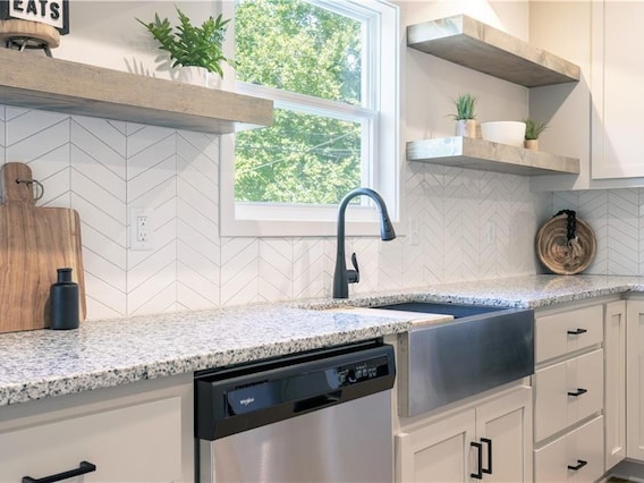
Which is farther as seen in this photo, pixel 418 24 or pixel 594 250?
pixel 594 250

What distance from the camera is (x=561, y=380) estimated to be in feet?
8.25

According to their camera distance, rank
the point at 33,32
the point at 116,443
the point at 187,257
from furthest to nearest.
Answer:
the point at 187,257
the point at 33,32
the point at 116,443

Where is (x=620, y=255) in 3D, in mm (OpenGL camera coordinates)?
(1635, -78, -3601)

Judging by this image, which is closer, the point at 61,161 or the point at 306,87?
the point at 61,161

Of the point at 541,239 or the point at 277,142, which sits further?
the point at 541,239

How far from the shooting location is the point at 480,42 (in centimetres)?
281

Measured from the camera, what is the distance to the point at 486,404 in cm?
213

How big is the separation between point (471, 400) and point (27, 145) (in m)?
1.46

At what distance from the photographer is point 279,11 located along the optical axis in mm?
2498

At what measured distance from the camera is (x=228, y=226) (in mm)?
2164

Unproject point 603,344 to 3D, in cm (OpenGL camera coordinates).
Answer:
(121, -44, -284)

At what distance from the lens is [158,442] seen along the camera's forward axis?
4.13 ft

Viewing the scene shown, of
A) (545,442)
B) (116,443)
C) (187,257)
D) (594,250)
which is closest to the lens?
(116,443)

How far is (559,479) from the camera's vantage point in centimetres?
252

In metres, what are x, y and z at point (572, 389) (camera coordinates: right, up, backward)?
(0.98, -0.58, -2.59)

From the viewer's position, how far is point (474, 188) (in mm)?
3259

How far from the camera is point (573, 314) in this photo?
259 cm

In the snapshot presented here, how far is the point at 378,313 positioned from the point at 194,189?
2.28ft

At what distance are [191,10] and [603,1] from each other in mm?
2315

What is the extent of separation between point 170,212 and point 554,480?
68.0 inches

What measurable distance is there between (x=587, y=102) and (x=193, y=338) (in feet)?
8.98

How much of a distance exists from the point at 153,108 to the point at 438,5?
1.84 meters
